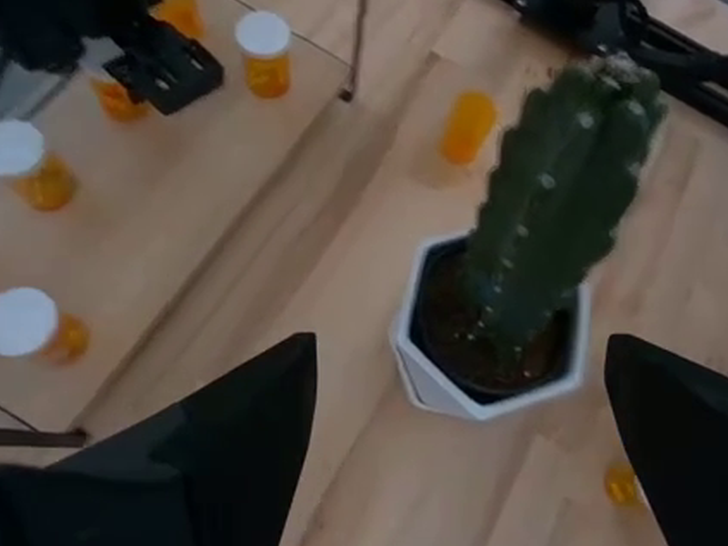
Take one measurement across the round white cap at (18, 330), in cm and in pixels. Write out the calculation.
Physical size ≈ 4.4 cm
Edges: (18, 288), (18, 355)
Apparent size = 355 - 288 = 67 px
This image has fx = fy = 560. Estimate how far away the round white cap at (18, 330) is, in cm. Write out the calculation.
Distance = focal length × physical size / apparent size = 560 × 4.4 / 67 = 36.8 cm
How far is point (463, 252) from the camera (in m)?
0.405
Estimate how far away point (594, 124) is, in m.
0.195
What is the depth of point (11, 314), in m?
0.354
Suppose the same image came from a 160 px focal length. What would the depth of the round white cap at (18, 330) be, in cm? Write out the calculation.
Distance = focal length × physical size / apparent size = 160 × 4.4 / 67 = 10.5 cm
